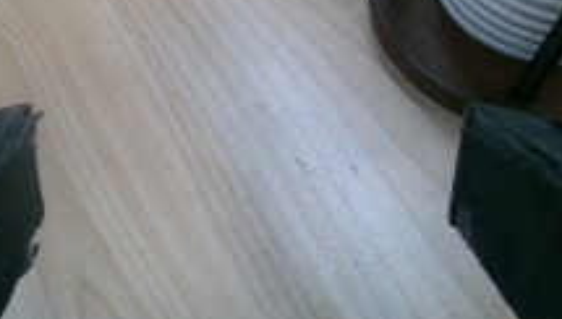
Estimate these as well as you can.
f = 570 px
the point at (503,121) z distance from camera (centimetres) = 9.1
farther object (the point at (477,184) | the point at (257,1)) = point at (257,1)
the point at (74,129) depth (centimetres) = 20.0
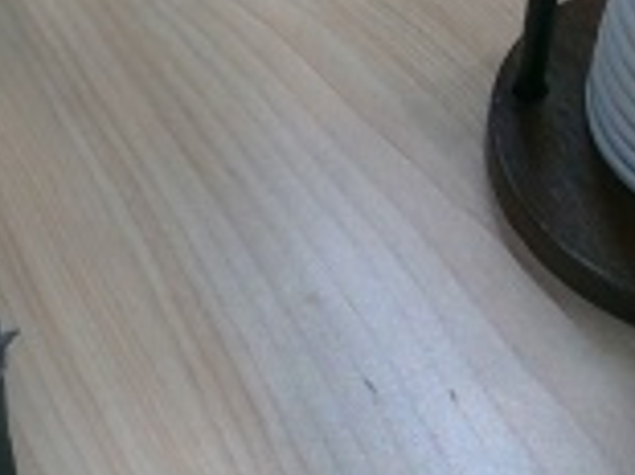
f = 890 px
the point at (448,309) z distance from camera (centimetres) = 20.1
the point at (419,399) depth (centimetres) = 18.8
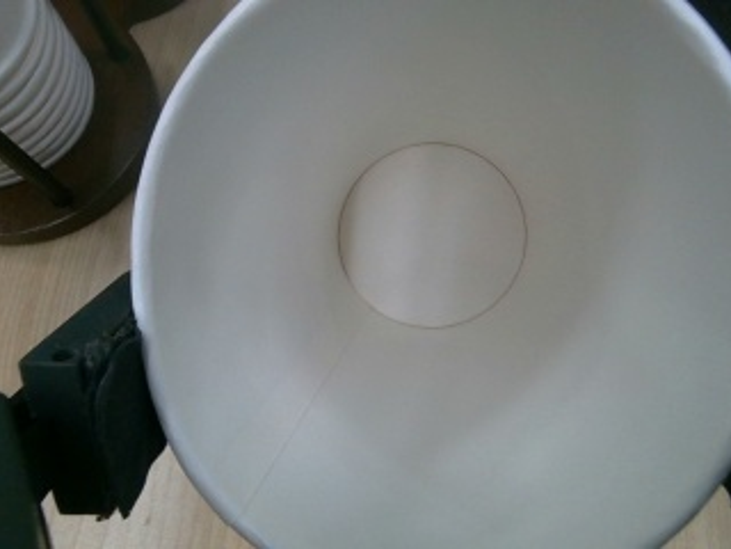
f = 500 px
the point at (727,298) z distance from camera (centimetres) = 6.2
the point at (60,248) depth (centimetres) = 18.9
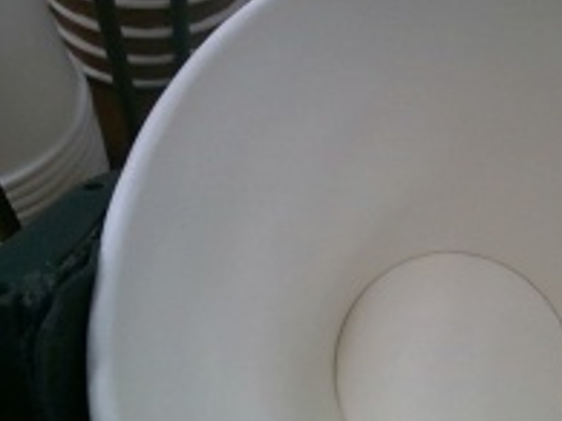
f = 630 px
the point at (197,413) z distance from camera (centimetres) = 8.1
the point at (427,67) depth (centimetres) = 8.9
